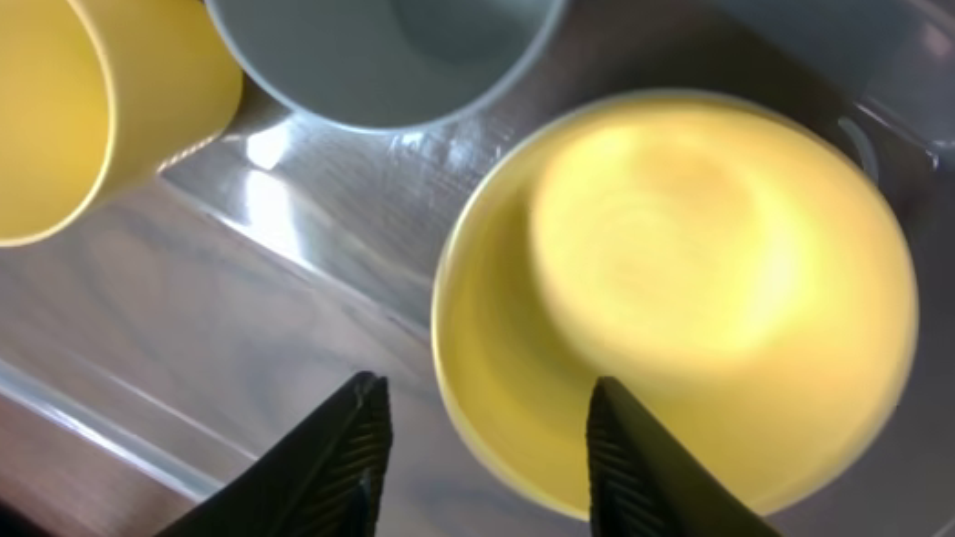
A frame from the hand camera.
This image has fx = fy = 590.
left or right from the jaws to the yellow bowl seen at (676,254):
right
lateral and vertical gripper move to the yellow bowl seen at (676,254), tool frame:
2.5 in to the right, 1.0 in down
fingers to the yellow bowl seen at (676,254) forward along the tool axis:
4.0 in
